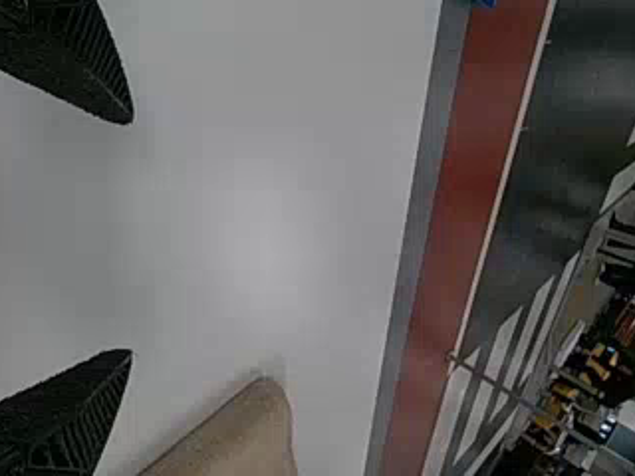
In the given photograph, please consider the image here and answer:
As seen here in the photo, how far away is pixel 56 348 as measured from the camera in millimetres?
248

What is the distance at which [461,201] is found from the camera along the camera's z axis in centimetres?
246.3

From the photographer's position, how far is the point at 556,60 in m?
2.66

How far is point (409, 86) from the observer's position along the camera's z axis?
387 mm

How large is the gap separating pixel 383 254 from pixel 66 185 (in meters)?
0.33

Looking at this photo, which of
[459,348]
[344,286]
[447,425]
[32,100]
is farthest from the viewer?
[447,425]

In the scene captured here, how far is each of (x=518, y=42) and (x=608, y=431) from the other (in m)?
8.28

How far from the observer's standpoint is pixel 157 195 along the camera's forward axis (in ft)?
0.84

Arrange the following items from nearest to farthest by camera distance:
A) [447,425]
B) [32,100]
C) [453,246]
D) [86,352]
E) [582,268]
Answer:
1. [32,100]
2. [86,352]
3. [453,246]
4. [447,425]
5. [582,268]

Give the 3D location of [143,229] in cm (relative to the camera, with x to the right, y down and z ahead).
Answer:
(-10.6, -0.6, 25.9)

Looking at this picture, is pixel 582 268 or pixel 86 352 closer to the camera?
pixel 86 352

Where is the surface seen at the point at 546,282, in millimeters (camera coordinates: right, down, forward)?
(2555, 498, 4847)

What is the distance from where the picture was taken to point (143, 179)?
247mm

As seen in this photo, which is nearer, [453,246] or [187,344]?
[187,344]

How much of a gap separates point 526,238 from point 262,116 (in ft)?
12.52

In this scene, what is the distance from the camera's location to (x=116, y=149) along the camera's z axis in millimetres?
230

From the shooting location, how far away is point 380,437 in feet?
9.81

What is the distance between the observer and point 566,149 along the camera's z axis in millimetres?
3510

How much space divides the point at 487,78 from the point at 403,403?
2180mm

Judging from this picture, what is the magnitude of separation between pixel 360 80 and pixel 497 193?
270.6 cm

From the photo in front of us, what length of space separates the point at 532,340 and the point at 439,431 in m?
2.25

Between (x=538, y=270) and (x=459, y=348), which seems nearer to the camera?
(x=459, y=348)

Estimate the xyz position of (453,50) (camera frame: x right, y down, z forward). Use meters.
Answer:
(0.586, -0.811, 1.860)
